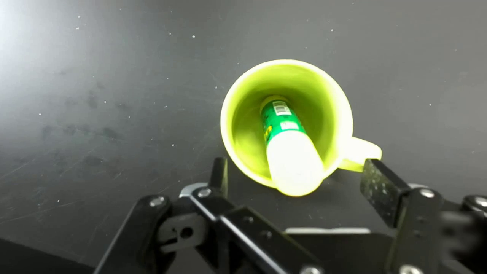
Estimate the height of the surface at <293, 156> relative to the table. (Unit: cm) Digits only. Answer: 10.9
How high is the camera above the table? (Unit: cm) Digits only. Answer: 27.3
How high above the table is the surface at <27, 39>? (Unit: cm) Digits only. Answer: 0.0
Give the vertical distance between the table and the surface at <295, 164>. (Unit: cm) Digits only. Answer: 11.1
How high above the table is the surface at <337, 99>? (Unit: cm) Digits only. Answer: 9.4
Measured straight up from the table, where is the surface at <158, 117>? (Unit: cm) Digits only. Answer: 0.0
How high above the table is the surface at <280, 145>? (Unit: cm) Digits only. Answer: 10.2
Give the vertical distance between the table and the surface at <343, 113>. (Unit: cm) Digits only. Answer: 9.3
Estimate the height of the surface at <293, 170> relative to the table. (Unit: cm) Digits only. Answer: 11.2
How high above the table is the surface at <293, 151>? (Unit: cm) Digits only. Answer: 10.7
